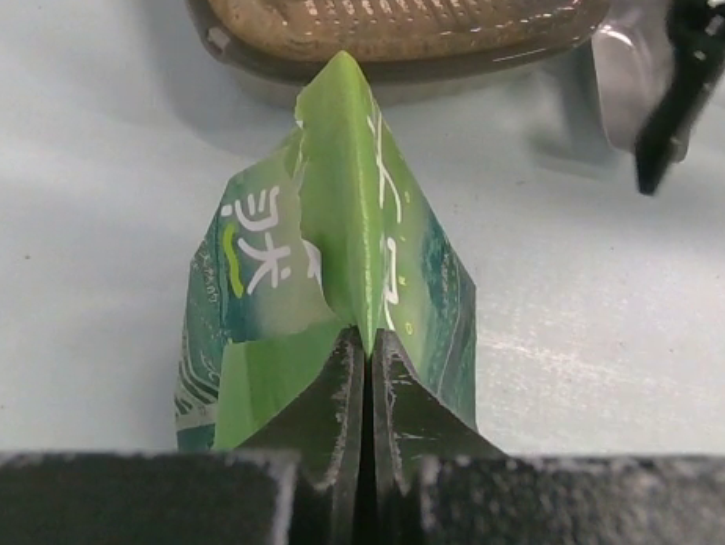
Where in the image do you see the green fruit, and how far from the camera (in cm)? I can't find the green fruit in this picture.
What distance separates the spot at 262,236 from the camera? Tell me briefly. I'd estimate 17.6 cm.
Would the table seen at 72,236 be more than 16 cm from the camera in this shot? Yes
